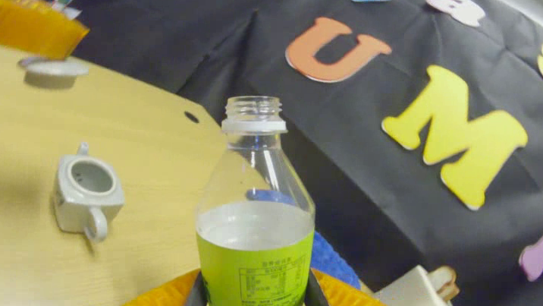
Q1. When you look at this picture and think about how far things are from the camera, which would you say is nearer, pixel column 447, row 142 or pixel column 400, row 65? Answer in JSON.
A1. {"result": "pixel column 447, row 142"}

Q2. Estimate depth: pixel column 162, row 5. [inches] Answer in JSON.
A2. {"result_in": 29.2}

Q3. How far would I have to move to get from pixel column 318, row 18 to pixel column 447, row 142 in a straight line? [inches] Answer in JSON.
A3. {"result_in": 28.9}

